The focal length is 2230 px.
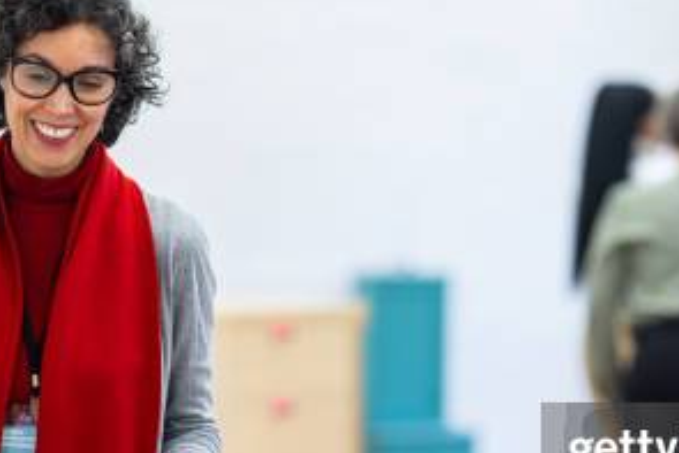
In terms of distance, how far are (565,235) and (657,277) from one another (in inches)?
124

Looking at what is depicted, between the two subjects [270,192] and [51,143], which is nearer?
[51,143]

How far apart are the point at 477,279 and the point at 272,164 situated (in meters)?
0.90

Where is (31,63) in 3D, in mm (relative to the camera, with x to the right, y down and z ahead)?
(-298, -158, 2170)

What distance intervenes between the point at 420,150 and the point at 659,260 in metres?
2.99

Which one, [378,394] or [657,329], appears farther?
[378,394]

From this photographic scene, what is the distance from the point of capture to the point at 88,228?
7.17ft

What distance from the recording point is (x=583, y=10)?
322 inches

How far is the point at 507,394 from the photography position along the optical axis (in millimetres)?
8161

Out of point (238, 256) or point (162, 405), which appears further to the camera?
point (238, 256)

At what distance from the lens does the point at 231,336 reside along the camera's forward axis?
20.4 ft

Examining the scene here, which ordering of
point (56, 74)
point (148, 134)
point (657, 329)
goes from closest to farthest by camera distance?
point (56, 74) → point (657, 329) → point (148, 134)

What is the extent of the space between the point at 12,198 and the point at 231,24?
18.1 feet

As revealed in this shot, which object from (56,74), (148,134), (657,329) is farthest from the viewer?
(148,134)

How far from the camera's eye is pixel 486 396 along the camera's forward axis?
320 inches

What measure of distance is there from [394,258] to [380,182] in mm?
280

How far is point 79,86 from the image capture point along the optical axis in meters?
2.18

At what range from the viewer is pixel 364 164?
790cm

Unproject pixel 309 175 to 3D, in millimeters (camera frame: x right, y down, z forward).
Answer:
(-105, -177, 7834)

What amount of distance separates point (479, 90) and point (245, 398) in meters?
2.26

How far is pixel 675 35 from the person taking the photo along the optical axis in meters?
8.31

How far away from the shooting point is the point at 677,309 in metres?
5.00

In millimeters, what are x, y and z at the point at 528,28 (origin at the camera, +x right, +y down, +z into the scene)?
(684, -717, 8087)
